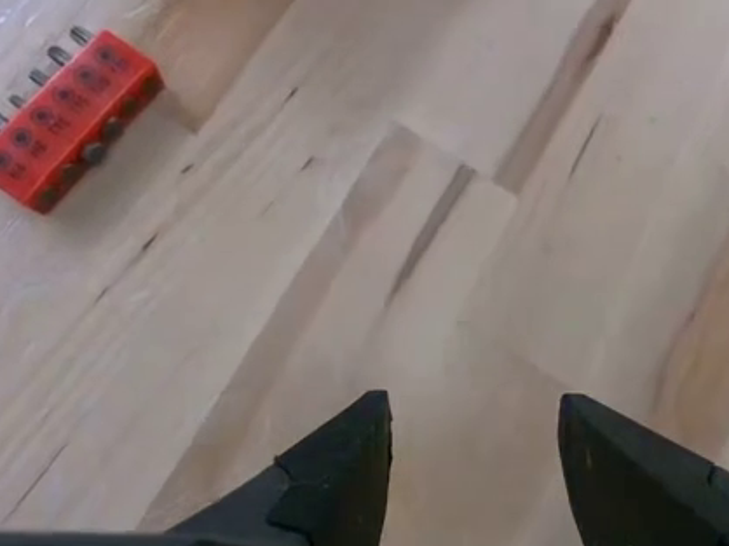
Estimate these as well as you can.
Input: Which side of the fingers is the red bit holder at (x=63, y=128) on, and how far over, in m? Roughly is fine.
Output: 0.10 m to the left, more or less.
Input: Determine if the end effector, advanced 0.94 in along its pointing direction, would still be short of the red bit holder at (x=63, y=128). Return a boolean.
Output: True
